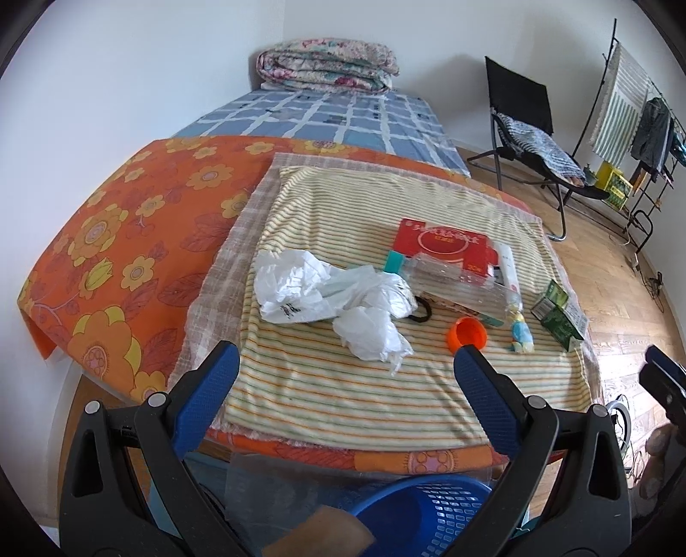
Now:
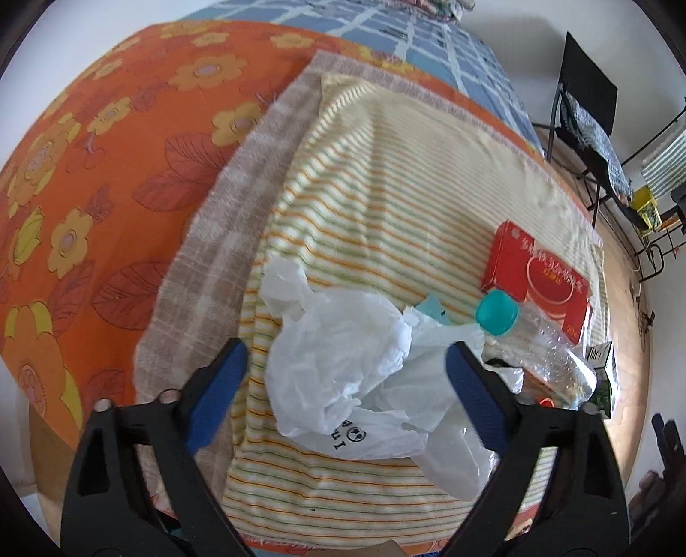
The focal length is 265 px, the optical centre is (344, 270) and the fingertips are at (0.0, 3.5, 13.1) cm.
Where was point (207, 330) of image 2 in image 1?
[229, 291]
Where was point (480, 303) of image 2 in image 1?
[383, 263]
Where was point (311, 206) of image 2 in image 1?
[278, 235]
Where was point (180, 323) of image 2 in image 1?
[214, 293]
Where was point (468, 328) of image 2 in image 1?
[363, 266]
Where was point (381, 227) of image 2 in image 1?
[317, 239]
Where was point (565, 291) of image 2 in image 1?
[459, 245]
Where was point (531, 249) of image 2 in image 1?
[423, 228]
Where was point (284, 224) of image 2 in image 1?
[265, 244]
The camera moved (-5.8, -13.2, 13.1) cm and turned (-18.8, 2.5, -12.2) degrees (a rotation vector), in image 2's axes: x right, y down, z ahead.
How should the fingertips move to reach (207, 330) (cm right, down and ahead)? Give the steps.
Match in image 1: (229, 291)
Lens distortion: noticeable, but triangulation still works here
Corrected for the turn = (229, 291) rotated by (18.8, -2.5, 12.2) degrees = (217, 174)
Disparity in y = 174 - 330 = -156 px
Pixels from centre = 174 - 270 = -96 px
Depth = (focal length × move down - pixels from centre × move ahead) / disparity = (265 × (-13.2) - (-96) × 13.1) / (-156) = (-3498 - (-1257.6)) / (-156) = -2240.4 / (-156) = 14.4 cm
Right of the camera ≈ -8.4 cm
Down from the camera ≈ 3.7 cm
From the fingertips = (right, down, depth) - fingertips = (-8.4, 3.7, 14.4) - (0.0, 3.5, 13.1) = (-8.4, 0.2, 1.3) cm
Between the fingers? no
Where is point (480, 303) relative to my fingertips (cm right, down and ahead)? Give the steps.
Match in image 1: (383, 263)
Lens distortion: noticeable, but triangulation still works here
Corrected for the turn = (383, 263) rotated by (18.8, -2.5, 12.2) degrees = (383, 181)
Disparity in y = 181 - 303 = -122 px
Pixels from centre = 181 - 270 = -89 px
Depth = (focal length × move down - pixels from centre × move ahead) / disparity = (265 × (-13.2) - (-89) × 13.1) / (-122) = (-3498 - (-1165.9)) / (-122) = -2332.1 / (-122) = 19.1 cm
Right of the camera ≈ 10.9 cm
Down from the camera ≈ 2.6 cm
From the fingertips = (right, down, depth) - fingertips = (10.9, 2.6, 19.1) - (0.0, 3.5, 13.1) = (10.9, -0.9, 6.0) cm
Between the fingers? no
